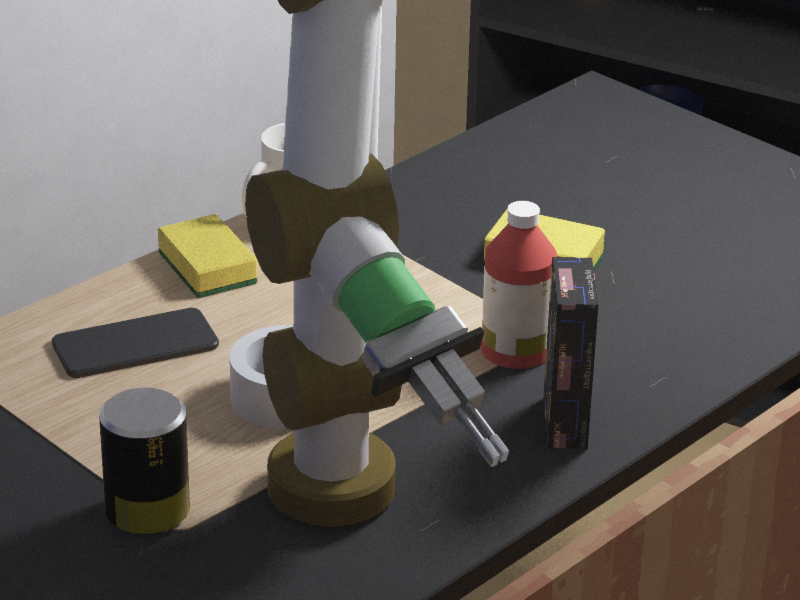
Input: I need to know which is nearer the camera, the can @ (145,461) or point (165,343). Tell me briefly.
Output: The can @ (145,461).
Input: What's the depth to point (195,388), in cm? Tell me briefly.
Output: 216 cm, roughly.
Input: Where along the depth axis is the sponge @ (207,255), counting from the camera, in cm? Tell me briefly.
Output: Roughly 231 cm from the viewpoint.
Input: Let me check the distance from the bottle @ (517,291) to the can @ (145,461). Answer in cm. Answer in a sentence.
Output: It comes to 43 cm.
